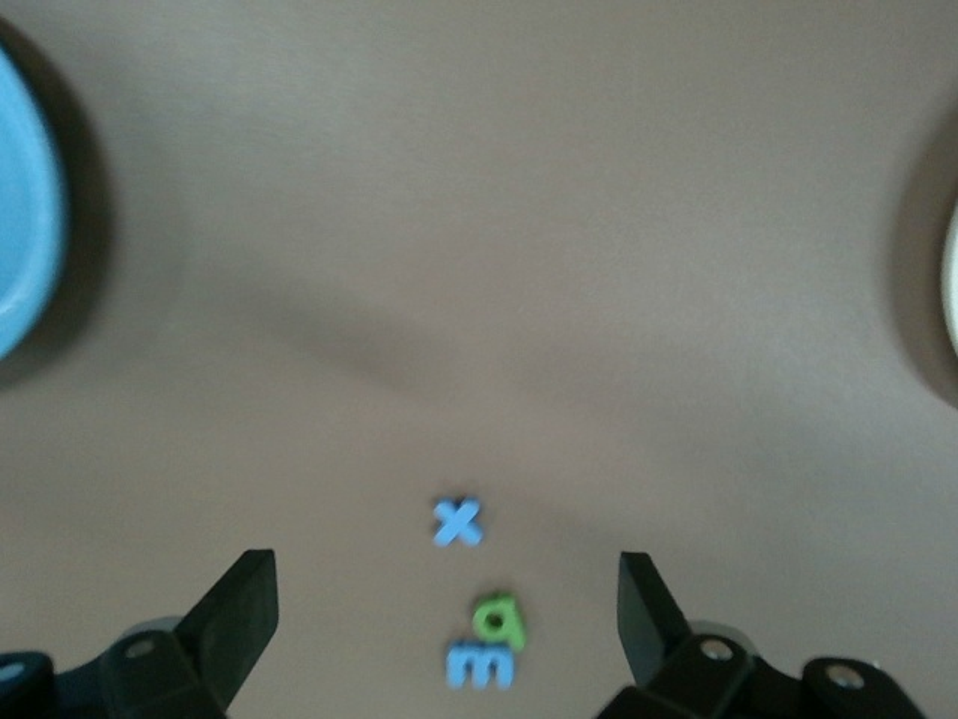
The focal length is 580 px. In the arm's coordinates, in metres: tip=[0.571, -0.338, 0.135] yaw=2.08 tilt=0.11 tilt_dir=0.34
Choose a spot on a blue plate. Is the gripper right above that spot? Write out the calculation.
Blue plate: at (32, 171)
Spot straight below the gripper: (468, 433)
Gap right in the image ≈ -0.195 m
Gap up in the image ≈ 0.133 m
Image right, in the arm's axes = (cos(yaw), sin(yaw)) = (cos(2.08), sin(2.08)) = (-0.487, 0.873)
Image up, in the arm's axes = (-sin(yaw), cos(yaw)) = (-0.873, -0.487)
Move = gap right × image right + gap up × image up = -0.195 × (-0.487, 0.873) + 0.133 × (-0.873, -0.487) = (-0.021, -0.235) m
Goal = tip + move = (0.571, -0.338) + (-0.021, -0.235) = (0.550, -0.573) m
Length of the move = √((-0.021)² + (-0.235)²) = 0.236 m
Lined up (within 0.02 m)? 0.236 ≥ 0.02, so no
